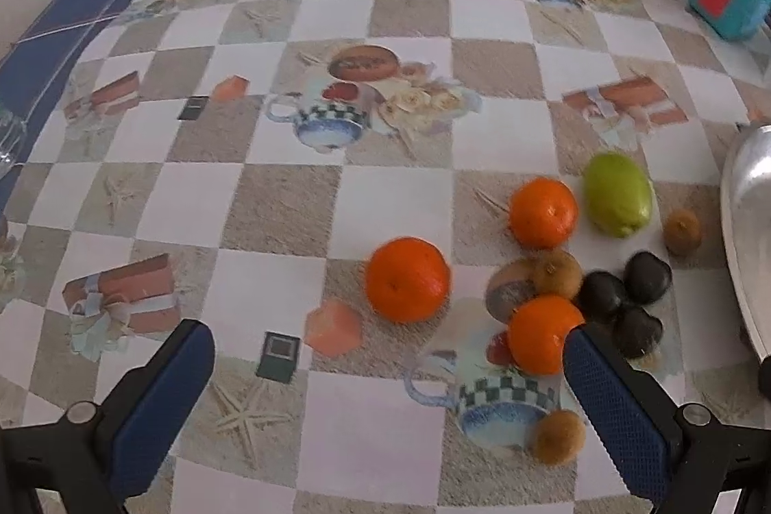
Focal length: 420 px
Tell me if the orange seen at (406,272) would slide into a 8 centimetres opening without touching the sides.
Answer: yes
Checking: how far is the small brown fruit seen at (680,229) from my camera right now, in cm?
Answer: 19.7
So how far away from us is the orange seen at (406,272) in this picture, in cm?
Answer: 18.4
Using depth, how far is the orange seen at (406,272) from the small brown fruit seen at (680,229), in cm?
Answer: 16.0
